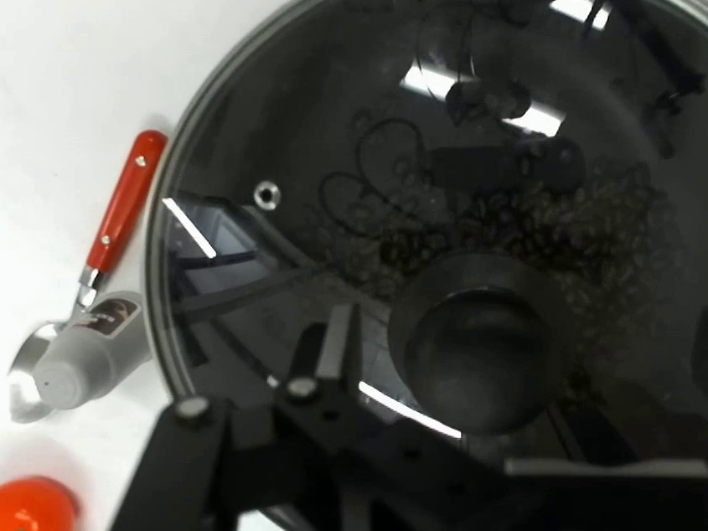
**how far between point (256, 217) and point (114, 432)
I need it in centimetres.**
Around 21.1 cm

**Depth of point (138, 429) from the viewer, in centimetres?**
Around 40.1 cm

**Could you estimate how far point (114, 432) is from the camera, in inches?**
Around 15.9 in

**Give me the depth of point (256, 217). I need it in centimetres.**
Around 27.5 cm

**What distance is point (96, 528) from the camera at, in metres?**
Around 0.432 m

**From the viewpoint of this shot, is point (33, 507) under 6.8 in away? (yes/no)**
No

